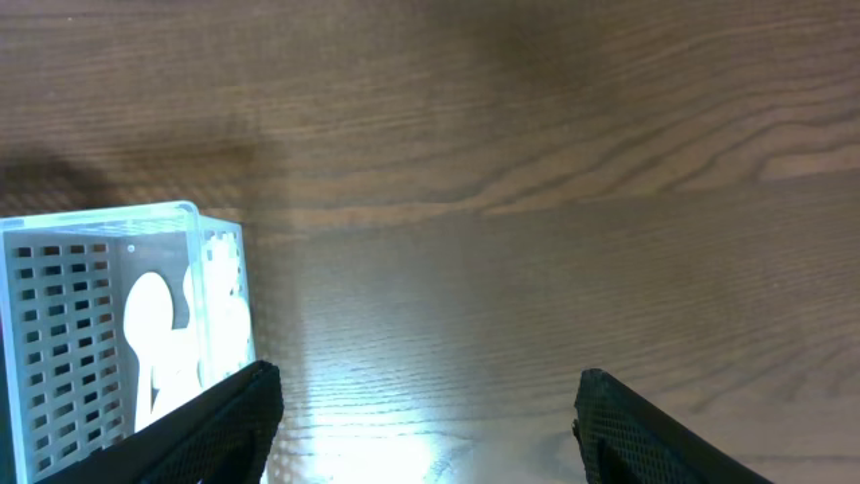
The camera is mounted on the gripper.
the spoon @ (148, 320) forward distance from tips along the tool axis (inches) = 8.3
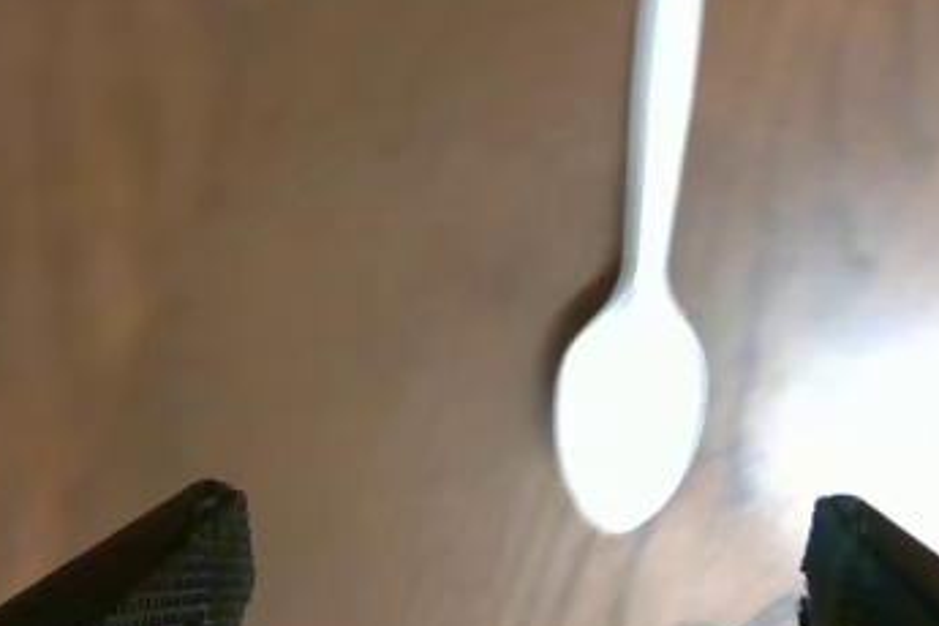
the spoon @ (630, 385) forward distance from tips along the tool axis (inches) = 5.2
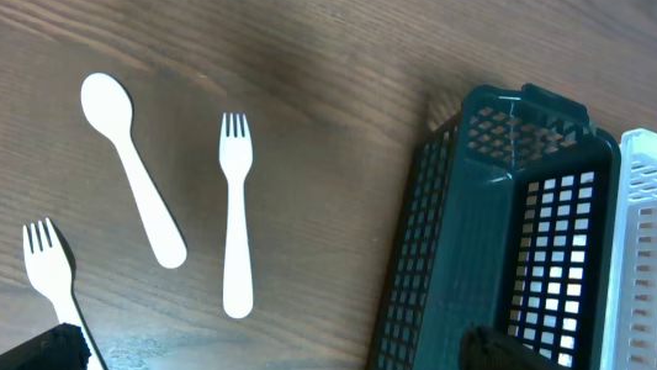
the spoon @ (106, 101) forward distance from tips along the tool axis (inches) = 9.4
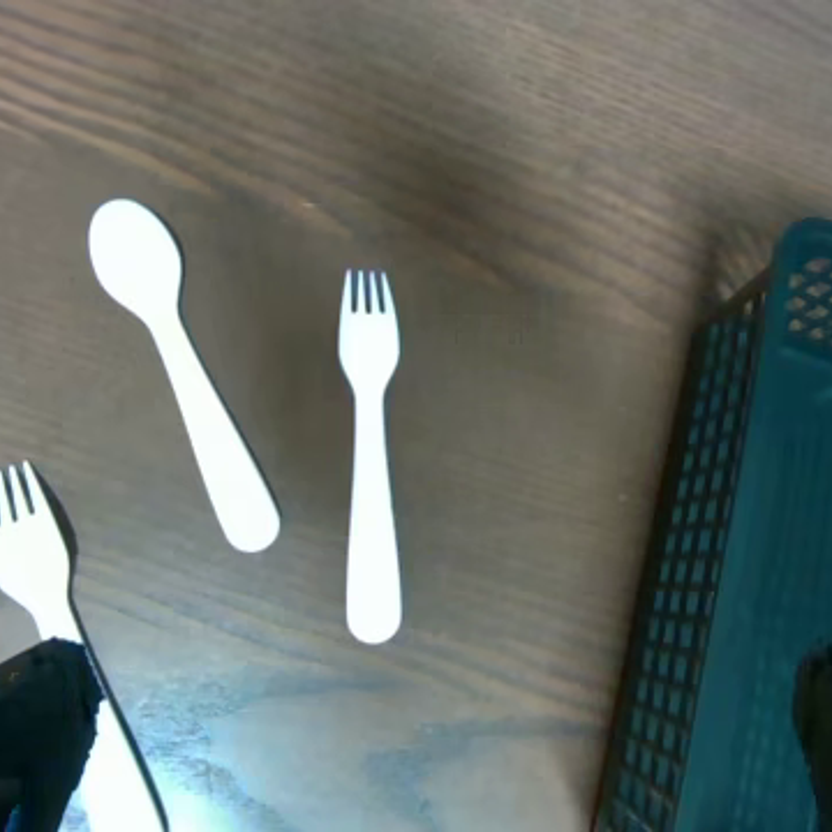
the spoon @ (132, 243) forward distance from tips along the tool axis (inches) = 9.7
